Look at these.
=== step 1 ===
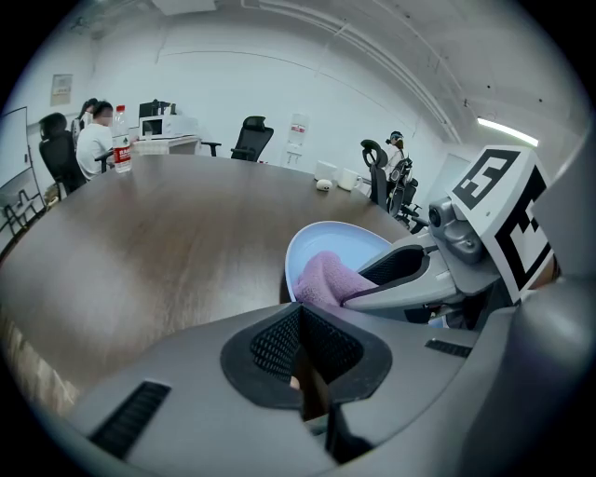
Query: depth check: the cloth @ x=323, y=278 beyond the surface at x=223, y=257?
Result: No
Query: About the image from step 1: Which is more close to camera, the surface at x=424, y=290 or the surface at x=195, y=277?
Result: The surface at x=424, y=290
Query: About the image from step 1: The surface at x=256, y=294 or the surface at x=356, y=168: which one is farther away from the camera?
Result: The surface at x=356, y=168
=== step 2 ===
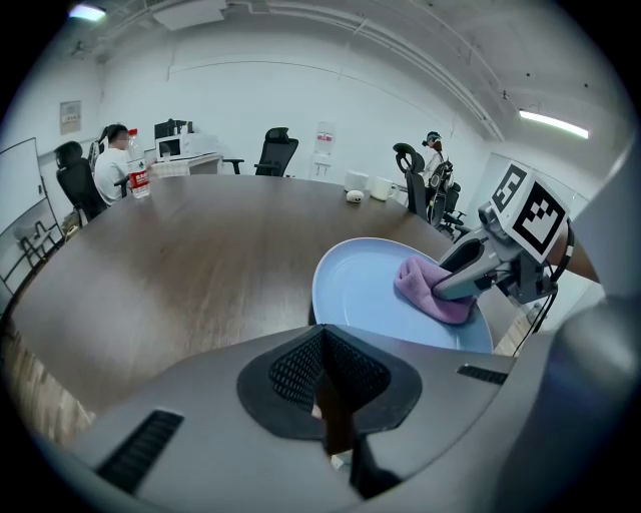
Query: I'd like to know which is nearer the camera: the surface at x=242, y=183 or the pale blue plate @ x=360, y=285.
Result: The pale blue plate @ x=360, y=285
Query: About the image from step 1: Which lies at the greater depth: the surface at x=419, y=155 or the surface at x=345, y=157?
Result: The surface at x=419, y=155
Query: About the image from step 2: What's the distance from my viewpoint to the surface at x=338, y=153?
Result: 2.182 m
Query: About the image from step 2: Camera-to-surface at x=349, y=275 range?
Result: 0.206 m
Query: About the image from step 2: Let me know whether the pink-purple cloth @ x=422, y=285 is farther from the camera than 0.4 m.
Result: No
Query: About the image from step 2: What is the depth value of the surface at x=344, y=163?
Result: 2.268 m
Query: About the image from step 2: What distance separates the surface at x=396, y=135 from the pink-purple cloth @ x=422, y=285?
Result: 3.171 m
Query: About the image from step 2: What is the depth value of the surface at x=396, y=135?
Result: 2.159 m
